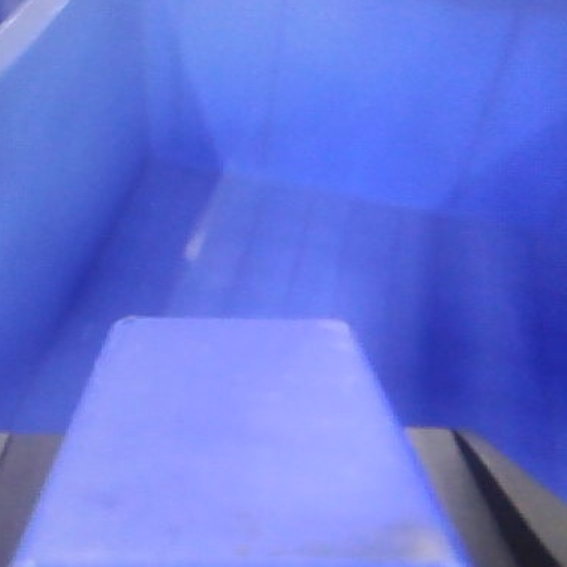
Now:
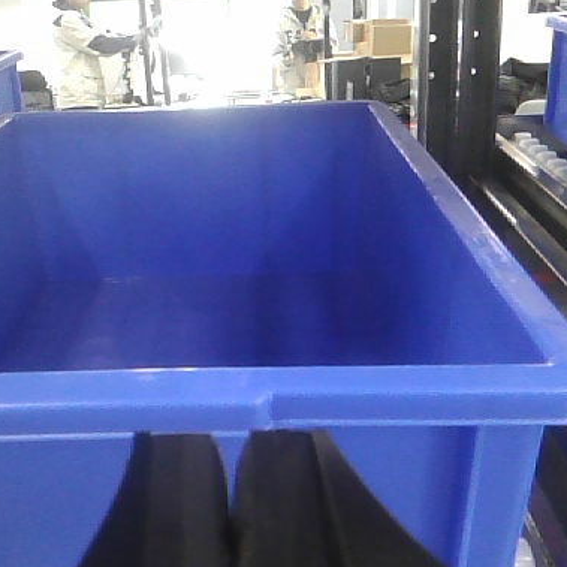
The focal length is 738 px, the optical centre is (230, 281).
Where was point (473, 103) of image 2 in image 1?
out of view
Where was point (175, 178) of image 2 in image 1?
[359, 59]
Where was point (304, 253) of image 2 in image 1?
[511, 199]
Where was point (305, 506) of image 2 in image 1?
on the gripper
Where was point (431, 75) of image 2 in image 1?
out of view
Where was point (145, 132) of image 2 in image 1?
out of view
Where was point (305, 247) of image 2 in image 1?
[517, 192]
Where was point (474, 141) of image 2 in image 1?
out of view
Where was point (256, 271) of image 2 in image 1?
[434, 207]
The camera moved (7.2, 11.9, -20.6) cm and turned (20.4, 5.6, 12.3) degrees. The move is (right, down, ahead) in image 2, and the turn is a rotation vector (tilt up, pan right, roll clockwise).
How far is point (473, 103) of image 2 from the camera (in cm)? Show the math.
In image 1: out of view, so can't triangulate
Depth by eye ≈ 100.6 cm
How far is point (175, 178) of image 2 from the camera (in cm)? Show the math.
In image 1: (359, 59)
Lens distortion: small
With the camera's turn undone = (359, 59) rotated by (-20.4, -5.6, -12.3) degrees = (261, 314)
Disparity in y = 314 - 178 = 136 px
Pixels from centre = 314 - 281 = 33 px
Depth = (focal length × move down - pixels from centre × move ahead) / disparity = (738 × 11.9 - 33 × (-20.6)) / 136 = (8782.2 - (-679.8)) / 136 = 9462 / 136 = 69.6 cm
